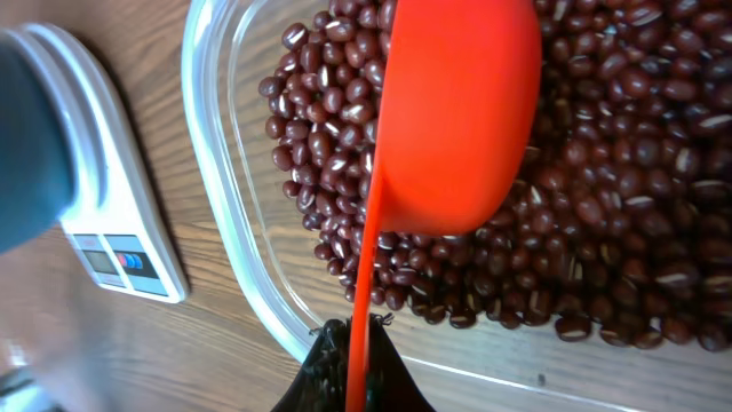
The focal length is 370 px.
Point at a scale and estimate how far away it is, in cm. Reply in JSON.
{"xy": [112, 224], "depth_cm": 28.3}
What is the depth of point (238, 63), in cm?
19.1
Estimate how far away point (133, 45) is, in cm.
23.8
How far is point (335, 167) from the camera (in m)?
0.112
